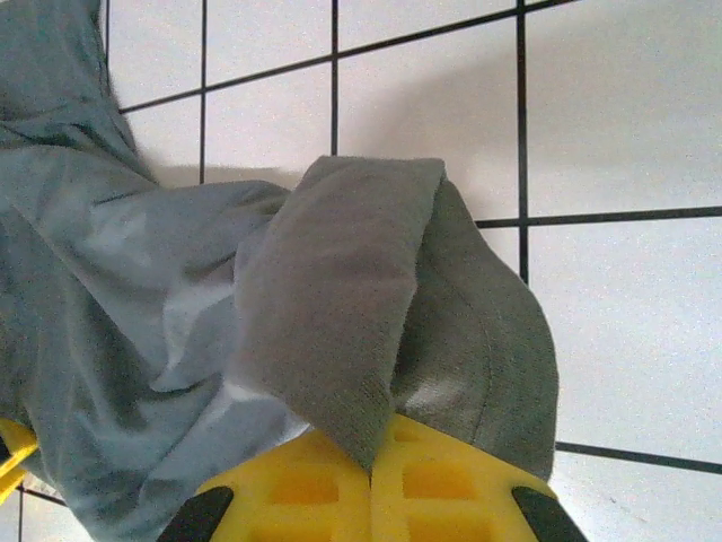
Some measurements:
**How much farther away does the spot at 225,448 sit than the spot at 705,140?**
around 3.3 inches

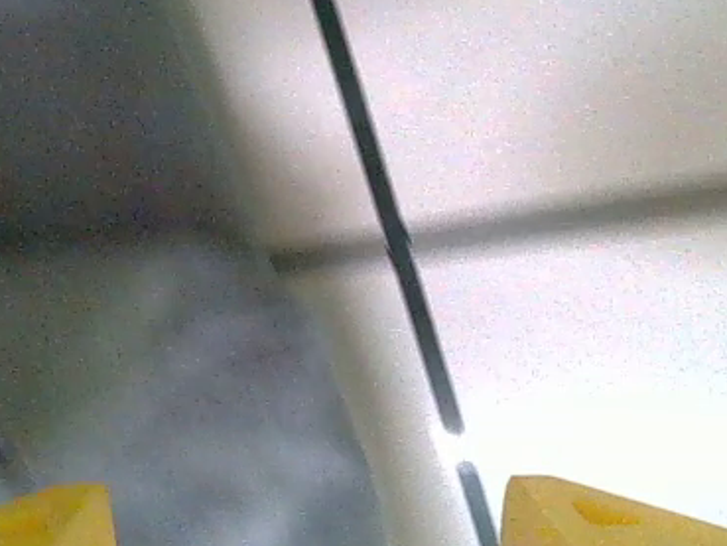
**How much farther away does the spot at 176,52 sit than the spot at 568,40?**
around 0.8 inches

